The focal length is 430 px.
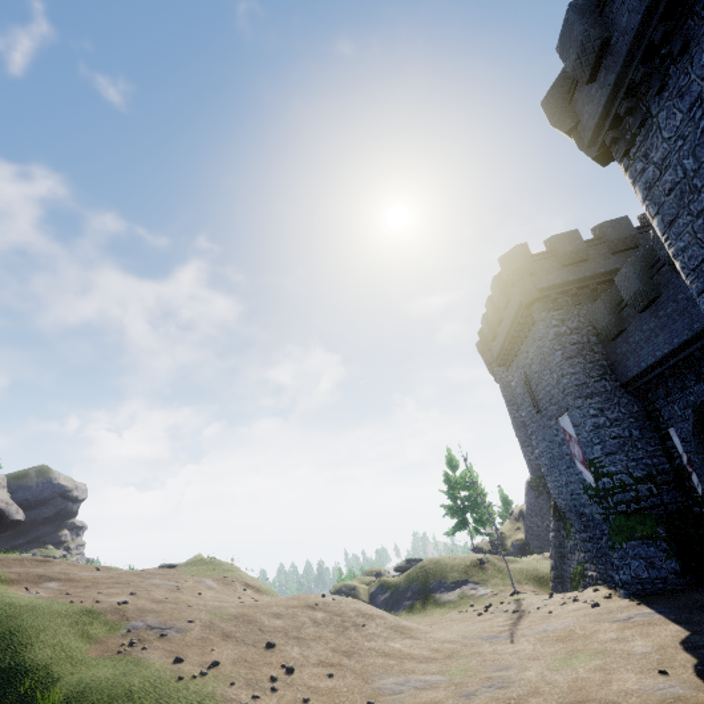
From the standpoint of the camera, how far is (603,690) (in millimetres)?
9528

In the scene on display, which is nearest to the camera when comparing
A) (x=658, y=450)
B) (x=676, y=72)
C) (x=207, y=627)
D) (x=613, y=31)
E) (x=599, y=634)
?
(x=676, y=72)

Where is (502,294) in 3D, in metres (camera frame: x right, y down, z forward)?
(8.94, -3.37, 26.05)

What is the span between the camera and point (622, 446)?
20.3 meters

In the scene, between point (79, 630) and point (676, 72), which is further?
point (79, 630)

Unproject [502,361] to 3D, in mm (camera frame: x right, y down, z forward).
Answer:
(10983, 828, 31757)

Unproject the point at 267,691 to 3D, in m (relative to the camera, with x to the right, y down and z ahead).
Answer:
(-2.35, 9.41, 11.26)

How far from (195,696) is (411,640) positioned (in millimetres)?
8053

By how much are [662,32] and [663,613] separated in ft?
55.0

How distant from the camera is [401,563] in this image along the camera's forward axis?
43787 mm

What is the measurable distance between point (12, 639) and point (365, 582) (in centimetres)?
2954

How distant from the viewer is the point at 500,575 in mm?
27923

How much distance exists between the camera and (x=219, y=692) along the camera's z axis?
11.0 metres

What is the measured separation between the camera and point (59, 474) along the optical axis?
75.2m

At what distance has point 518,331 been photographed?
26443 millimetres

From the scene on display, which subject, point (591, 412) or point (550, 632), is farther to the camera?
point (591, 412)

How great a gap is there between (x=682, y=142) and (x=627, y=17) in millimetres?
3511

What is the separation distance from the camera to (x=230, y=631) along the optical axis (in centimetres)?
1526

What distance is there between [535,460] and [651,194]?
1593 inches

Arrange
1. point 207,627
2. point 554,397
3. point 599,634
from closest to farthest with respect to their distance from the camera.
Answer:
point 599,634
point 207,627
point 554,397

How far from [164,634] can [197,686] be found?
4.24m

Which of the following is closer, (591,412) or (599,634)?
(599,634)

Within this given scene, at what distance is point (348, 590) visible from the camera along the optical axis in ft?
112
